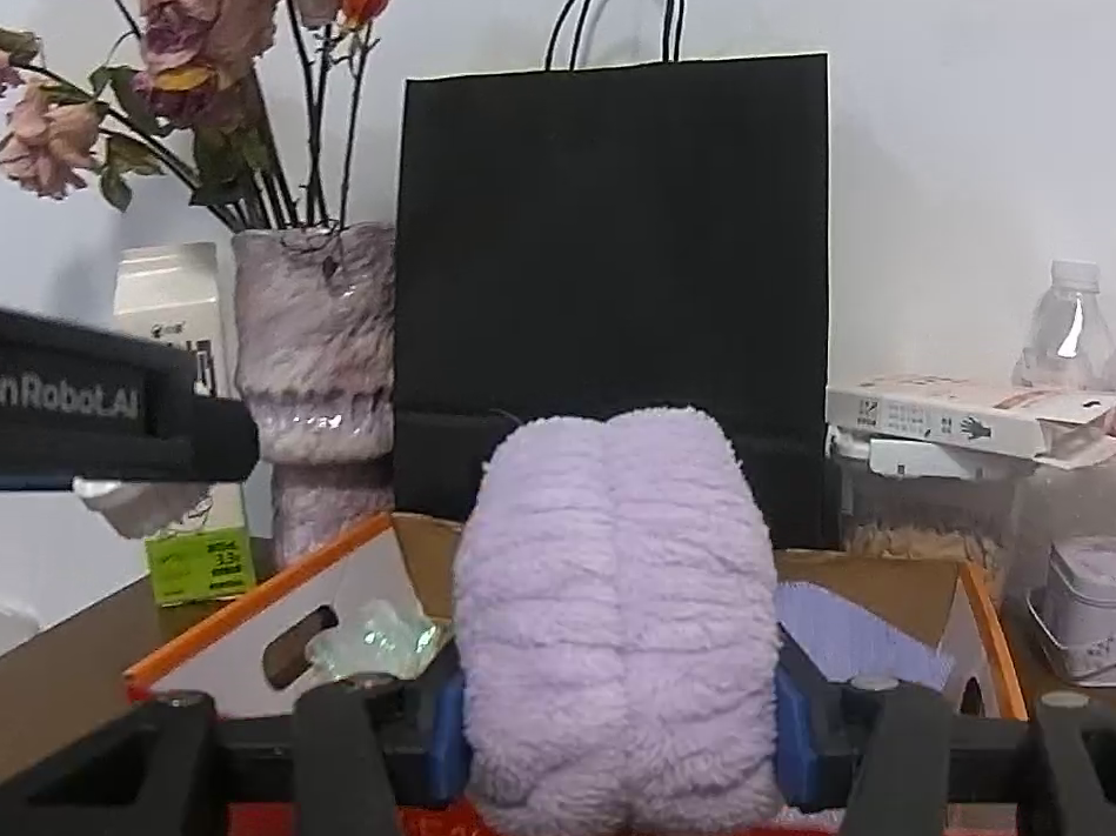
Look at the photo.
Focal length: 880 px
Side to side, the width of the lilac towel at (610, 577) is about 4.4 cm.
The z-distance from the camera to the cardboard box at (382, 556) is 47.9 cm.
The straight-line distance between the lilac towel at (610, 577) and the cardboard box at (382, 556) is 39.0 cm.
